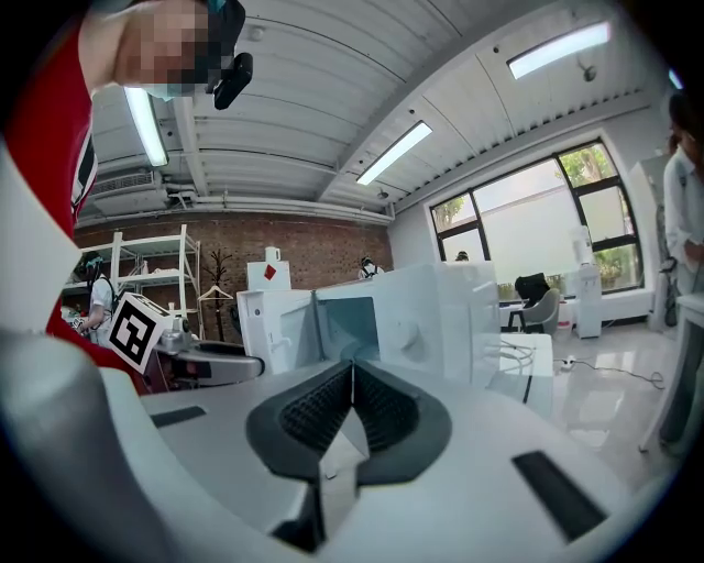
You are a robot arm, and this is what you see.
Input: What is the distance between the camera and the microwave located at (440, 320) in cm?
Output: 15cm
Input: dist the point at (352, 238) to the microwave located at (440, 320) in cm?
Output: 327cm
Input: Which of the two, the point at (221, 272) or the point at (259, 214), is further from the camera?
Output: the point at (259, 214)
